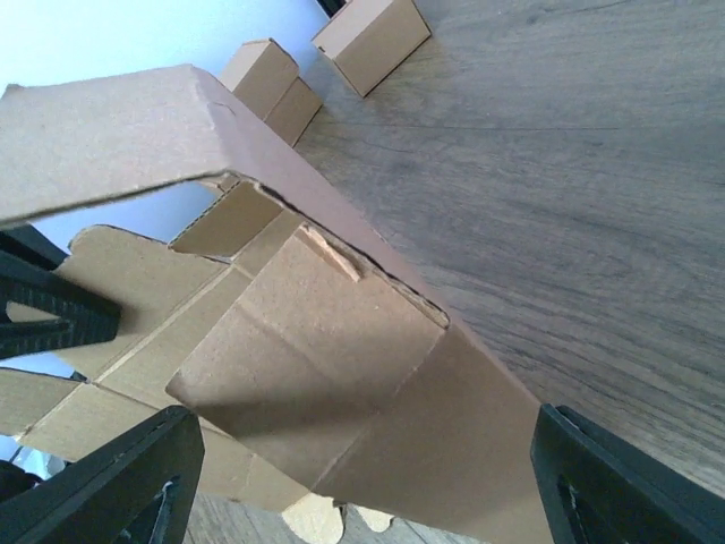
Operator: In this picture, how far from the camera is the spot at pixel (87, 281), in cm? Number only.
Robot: 16.4
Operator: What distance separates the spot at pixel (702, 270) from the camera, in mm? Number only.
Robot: 237
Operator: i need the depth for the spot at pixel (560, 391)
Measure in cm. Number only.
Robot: 25.1
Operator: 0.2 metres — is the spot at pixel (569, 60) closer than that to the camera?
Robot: No.
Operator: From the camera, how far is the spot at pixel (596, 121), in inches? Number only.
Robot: 12.8
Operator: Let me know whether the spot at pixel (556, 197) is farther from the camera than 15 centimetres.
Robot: Yes.
